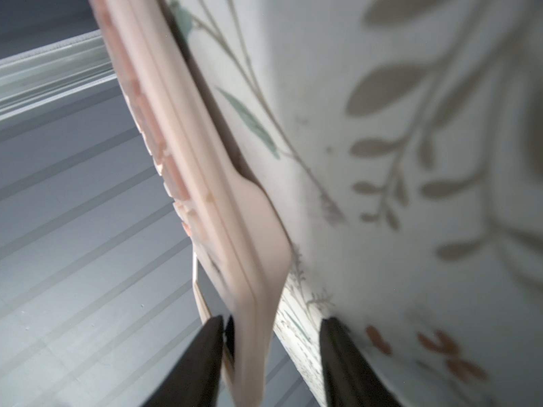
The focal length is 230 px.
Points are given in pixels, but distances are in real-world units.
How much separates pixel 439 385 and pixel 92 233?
1.195 ft

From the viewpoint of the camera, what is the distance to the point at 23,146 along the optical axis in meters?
0.269

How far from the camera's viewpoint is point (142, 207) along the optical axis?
321 mm

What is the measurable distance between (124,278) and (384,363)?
337mm

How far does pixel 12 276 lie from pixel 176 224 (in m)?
0.181

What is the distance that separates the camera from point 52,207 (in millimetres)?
281

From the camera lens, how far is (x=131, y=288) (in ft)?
1.044

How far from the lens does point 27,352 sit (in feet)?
0.907

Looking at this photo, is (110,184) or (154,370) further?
(154,370)

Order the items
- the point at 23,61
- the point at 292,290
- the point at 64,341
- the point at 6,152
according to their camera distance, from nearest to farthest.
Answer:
the point at 292,290
the point at 23,61
the point at 6,152
the point at 64,341

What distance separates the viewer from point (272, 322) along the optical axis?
0.265 ft

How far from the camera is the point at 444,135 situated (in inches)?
1.32

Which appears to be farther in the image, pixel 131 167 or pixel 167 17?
pixel 131 167

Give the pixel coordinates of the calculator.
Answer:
[226, 176]

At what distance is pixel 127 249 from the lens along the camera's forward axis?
315 millimetres

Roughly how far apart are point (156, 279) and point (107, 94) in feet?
0.792

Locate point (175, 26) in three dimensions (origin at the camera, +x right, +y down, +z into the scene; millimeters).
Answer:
(-28, -49, 66)

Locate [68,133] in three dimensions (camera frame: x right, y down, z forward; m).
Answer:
(-0.253, -0.081, 0.285)
